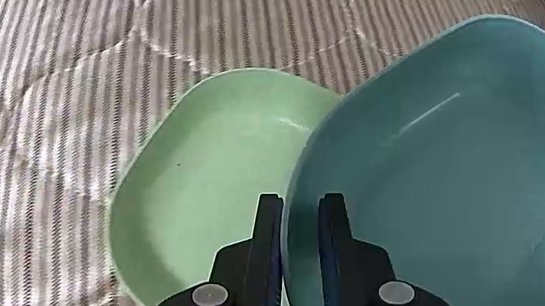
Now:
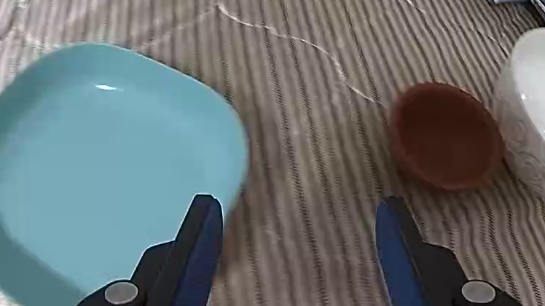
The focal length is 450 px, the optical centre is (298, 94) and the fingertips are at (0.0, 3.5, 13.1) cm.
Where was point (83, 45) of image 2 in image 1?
[253, 66]
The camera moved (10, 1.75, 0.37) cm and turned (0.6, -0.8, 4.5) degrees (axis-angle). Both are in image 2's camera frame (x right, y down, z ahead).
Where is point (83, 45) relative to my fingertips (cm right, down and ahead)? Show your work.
Match in image 1: (253, 66)
Lens distortion: too large to triangulate
Depth ≈ 23.4 cm
Right of the camera ≈ -12.3 cm
Down from the camera ≈ -2.8 cm
From the fingertips = (right, down, depth) - fingertips = (-12.3, -2.8, 23.4) - (0.0, 3.5, 13.1) = (-12.3, -6.3, 10.3) cm
Between the fingers? no
